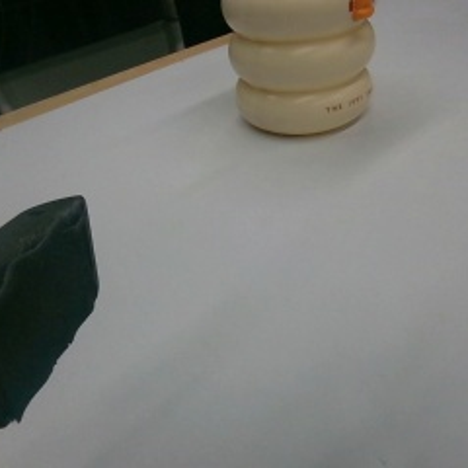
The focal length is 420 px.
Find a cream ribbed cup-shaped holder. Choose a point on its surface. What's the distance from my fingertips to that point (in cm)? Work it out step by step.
Where the fingertips would meet: pixel (297, 241), depth ≈ 11.2 cm
Cream ribbed cup-shaped holder: pixel (301, 49), depth ≈ 26.7 cm
Ahead = object depth − fingertip depth = 26.7 − 11.2 = 15.5 cm
Right of the fingertips ≈ 1.6 cm
Down from the fingertips ≈ -11.9 cm
Straight-line distance = √(ahead² + right² + down²) = √(15.5² + 1.6² + (-11.9)²) = 19.6 cm
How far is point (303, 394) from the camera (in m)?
0.157
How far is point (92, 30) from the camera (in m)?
1.687
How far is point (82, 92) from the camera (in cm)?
47.7
